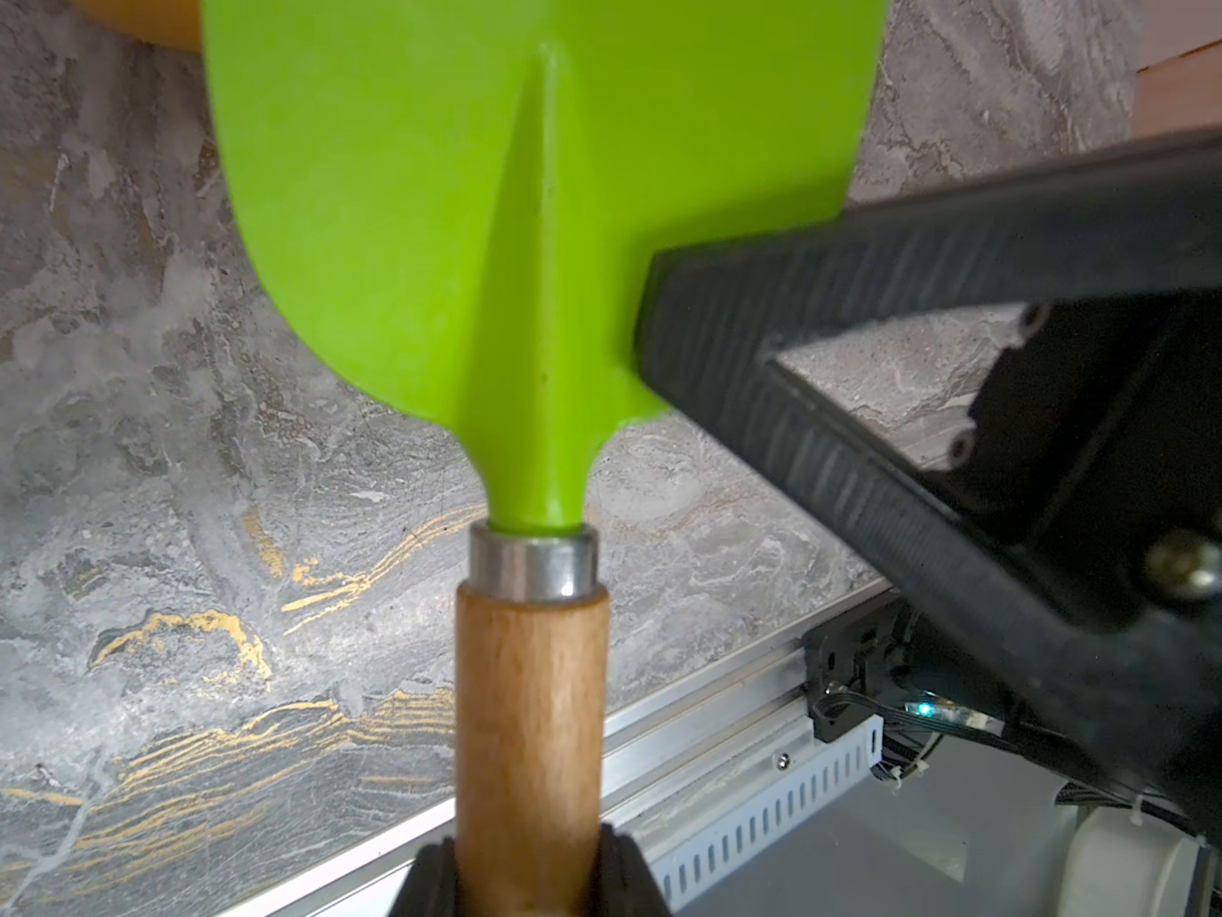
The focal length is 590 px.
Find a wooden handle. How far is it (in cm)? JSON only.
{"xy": [530, 651], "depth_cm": 7.7}
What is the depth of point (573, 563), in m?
0.079
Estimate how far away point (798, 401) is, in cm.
7.4
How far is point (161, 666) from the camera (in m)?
0.189
